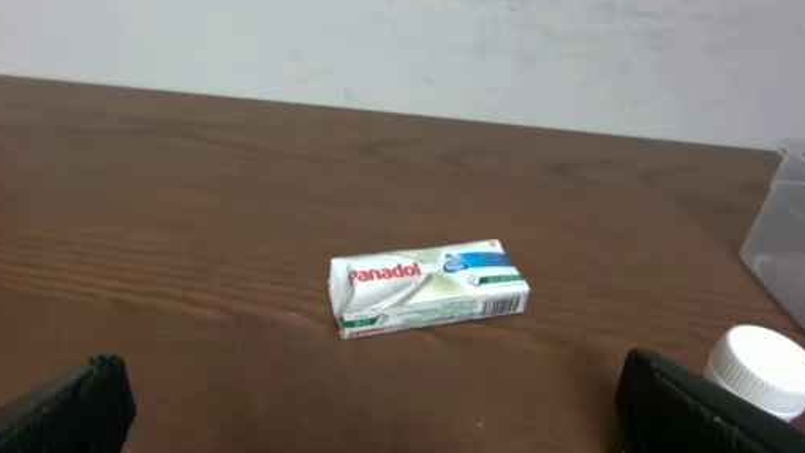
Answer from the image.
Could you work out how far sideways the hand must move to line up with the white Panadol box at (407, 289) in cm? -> right: 2.7 cm
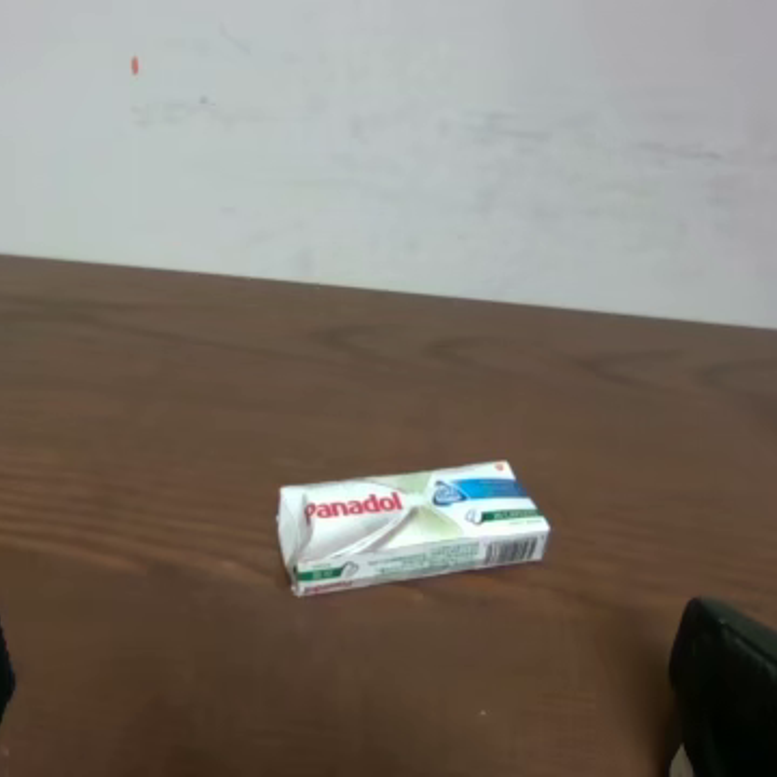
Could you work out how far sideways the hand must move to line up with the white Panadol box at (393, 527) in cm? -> right: 3.2 cm
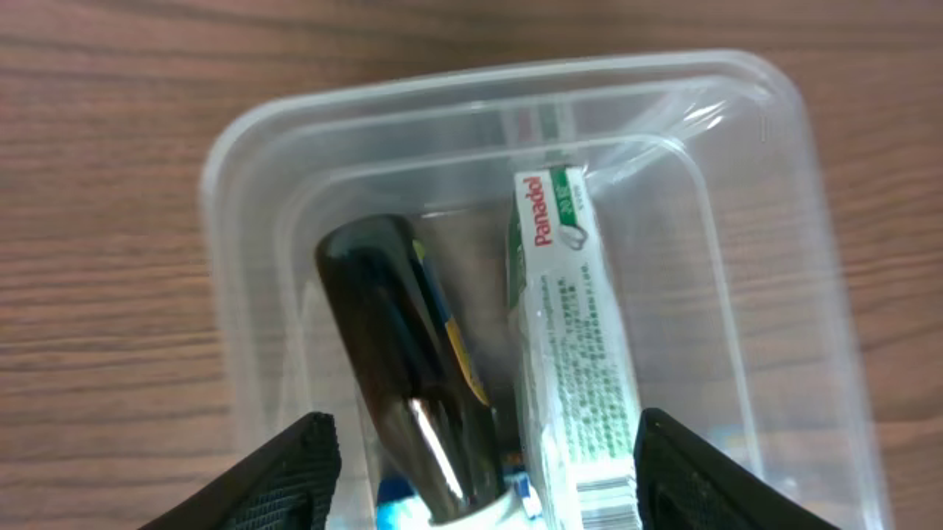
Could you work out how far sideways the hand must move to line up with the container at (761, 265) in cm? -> right: 13.0 cm
